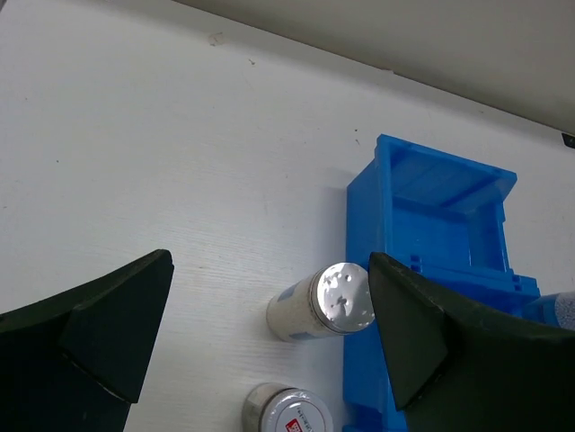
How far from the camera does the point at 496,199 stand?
50.5 cm

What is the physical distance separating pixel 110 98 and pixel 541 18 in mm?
636

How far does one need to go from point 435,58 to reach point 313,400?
58.4 centimetres

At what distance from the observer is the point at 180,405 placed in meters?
0.35

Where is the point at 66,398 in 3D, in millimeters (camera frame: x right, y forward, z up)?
(-49, 80, -41)

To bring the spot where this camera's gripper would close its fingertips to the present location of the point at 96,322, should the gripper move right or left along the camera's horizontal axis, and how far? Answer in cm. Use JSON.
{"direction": "left", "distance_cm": 4.3}

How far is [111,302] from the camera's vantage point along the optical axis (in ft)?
0.33

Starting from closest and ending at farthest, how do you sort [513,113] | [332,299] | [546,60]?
[332,299]
[546,60]
[513,113]

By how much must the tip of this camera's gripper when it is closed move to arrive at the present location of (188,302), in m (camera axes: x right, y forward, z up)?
(-0.096, 0.238, -0.075)

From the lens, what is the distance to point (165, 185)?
1.401 feet

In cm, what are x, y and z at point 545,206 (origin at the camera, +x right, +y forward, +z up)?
(47.5, 62.5, 2.3)

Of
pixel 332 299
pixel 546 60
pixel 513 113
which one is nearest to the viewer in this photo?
pixel 332 299

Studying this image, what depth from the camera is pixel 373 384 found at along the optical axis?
34.8 centimetres

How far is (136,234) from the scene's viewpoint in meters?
0.40

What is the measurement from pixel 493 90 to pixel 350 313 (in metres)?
0.61

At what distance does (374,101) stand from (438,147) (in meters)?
0.14

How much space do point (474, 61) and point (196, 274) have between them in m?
0.59

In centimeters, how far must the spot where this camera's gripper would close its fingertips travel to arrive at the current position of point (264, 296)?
27.7

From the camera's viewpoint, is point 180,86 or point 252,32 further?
point 252,32

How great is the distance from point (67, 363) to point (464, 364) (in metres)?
0.09

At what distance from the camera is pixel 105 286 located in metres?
0.10

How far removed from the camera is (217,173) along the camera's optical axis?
1.489 ft

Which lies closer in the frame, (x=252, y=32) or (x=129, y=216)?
(x=129, y=216)

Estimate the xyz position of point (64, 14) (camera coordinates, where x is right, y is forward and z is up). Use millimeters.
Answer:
(-291, 469, 275)

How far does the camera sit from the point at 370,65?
63.0 centimetres

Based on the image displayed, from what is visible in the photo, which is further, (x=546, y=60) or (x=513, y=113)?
(x=513, y=113)

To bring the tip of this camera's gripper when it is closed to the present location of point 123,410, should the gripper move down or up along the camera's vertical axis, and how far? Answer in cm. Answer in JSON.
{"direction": "down", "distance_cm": 4.2}
